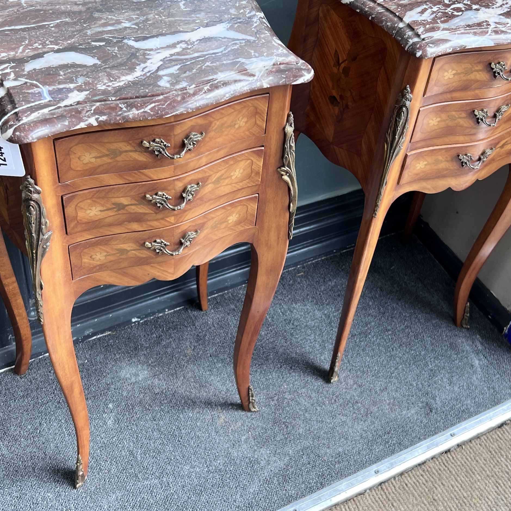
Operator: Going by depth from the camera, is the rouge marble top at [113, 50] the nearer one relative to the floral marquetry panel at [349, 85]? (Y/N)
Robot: Y.
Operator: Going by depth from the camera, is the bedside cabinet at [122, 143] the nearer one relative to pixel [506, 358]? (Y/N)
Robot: Y.
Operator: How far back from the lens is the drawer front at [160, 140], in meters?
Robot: 1.309 m.
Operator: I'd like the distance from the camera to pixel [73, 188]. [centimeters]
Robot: 131.6 cm.
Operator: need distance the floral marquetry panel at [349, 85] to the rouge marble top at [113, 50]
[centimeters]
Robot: 43.4 cm.
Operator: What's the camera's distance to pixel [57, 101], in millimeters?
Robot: 1238 mm.
